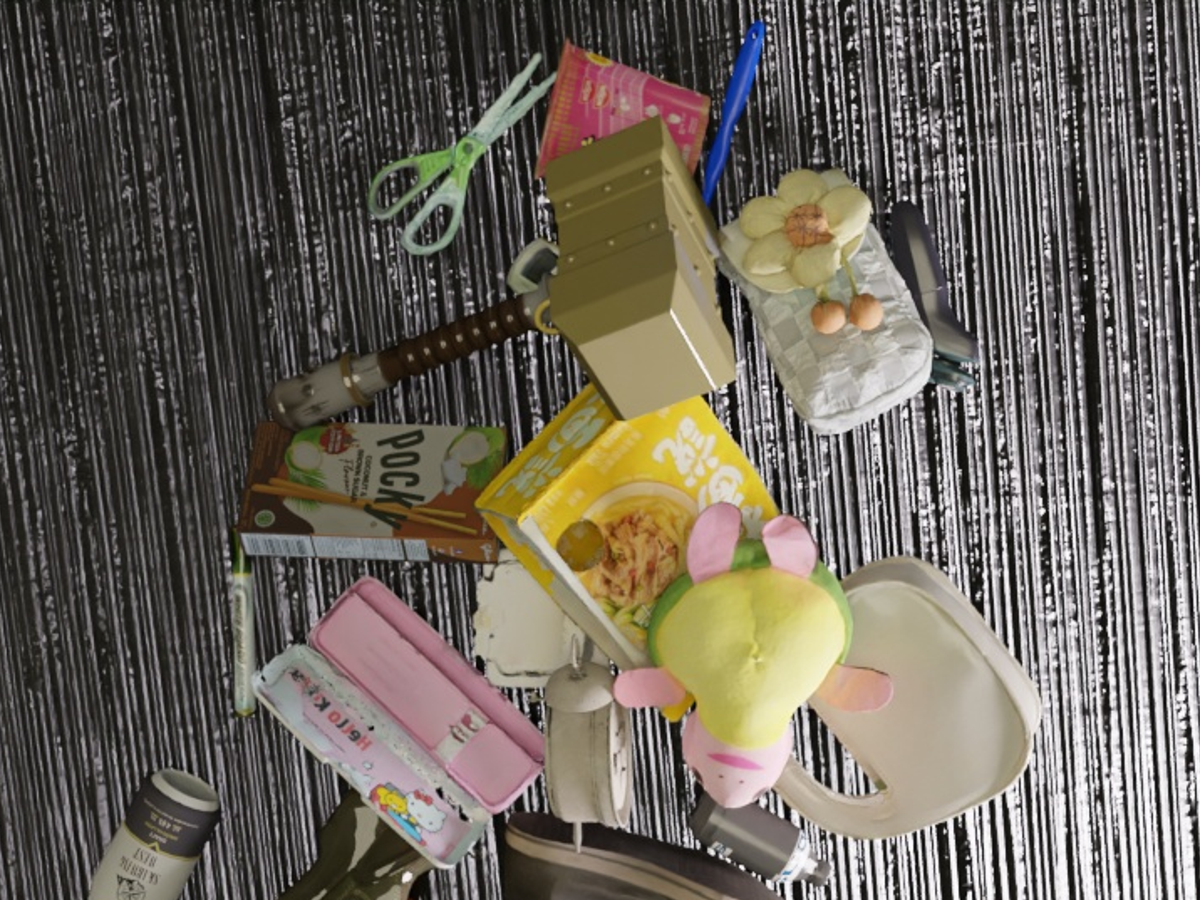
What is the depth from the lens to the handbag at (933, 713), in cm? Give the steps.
Edges: (930, 565), (838, 835)
Real size across the line of sight ~ 21.0 cm
Size in pixels = sqrt((930 - 838)**2 + (835 - 565)**2) = 285 px
Focal length ~ 1540 px
Distance from the camera = focal length * real size / size in pixels = 1540 * 21.0 / 285 = 113.5 cm
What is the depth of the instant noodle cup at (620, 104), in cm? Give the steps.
Edges: (548, 108), (709, 108)
Real size across the line of sight ~ 11.4 cm
Size in pixels = 709 - 548 = 161 px
Distance from the camera = focal length * real size / size in pixels = 1540 * 11.4 / 161 = 109.0 cm
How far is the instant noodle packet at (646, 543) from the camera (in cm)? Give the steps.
Edges: (545, 591), (717, 418)
Real size across the line of sight ~ 17.3 cm
Size in pixels = sqrt((717 - 545)**2 + (591 - 418)**2) = 244 px
Distance from the camera = focal length * real size / size in pixels = 1540 * 17.3 / 244 = 109.2 cm
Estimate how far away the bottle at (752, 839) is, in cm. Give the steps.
Edges: (696, 804), (830, 875)
Real size across the line of sight ~ 11.4 cm
Size in pixels = sqrt((830 - 696)**2 + (875 - 804)**2) = 152 px
Distance from the camera = focal length * real size / size in pixels = 1540 * 11.4 / 152 = 115.5 cm
